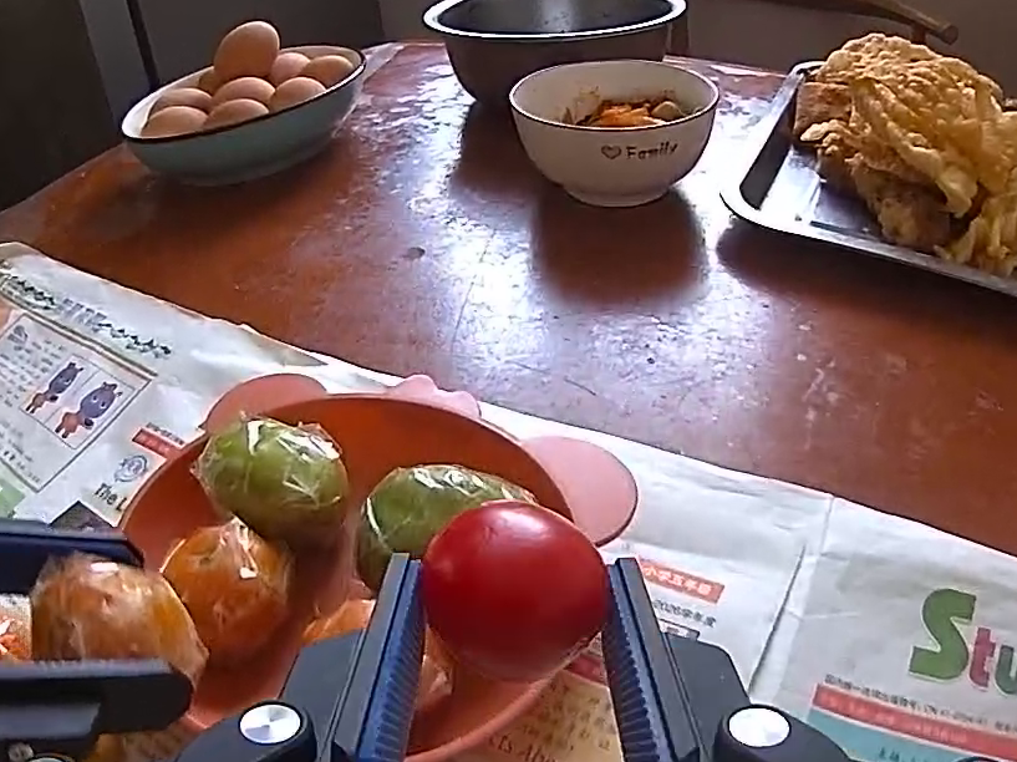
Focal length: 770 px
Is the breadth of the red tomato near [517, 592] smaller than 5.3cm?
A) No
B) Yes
B
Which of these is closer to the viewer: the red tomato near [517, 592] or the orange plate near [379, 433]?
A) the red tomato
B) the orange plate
A
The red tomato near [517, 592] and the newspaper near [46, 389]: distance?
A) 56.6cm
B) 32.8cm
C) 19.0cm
B
